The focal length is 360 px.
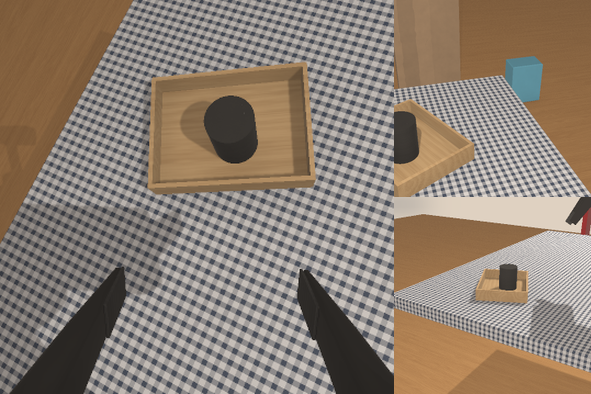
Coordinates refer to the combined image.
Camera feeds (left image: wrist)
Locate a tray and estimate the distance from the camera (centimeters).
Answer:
(194, 150), 35.1 centimeters

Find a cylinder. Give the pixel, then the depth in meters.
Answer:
(232, 129), 0.291 meters

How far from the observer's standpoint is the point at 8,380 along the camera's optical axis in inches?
13.46

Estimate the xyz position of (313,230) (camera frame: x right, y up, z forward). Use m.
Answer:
(0.104, -0.029, 0.313)

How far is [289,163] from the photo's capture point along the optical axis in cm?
32.8

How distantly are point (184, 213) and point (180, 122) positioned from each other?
0.306 feet

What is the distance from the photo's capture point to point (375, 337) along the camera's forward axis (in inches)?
11.18

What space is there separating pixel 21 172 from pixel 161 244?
1080 millimetres

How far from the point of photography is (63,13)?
1374 mm

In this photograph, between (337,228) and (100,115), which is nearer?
(337,228)

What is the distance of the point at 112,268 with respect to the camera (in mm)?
345

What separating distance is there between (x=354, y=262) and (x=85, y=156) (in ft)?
0.926

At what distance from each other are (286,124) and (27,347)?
32.5cm

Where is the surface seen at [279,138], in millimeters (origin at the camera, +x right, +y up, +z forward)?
(78, 55, 336)

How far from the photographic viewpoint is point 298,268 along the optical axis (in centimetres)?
30.9

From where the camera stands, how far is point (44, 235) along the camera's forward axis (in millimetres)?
368

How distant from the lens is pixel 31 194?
38.2 centimetres

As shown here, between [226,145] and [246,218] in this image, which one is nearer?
[226,145]
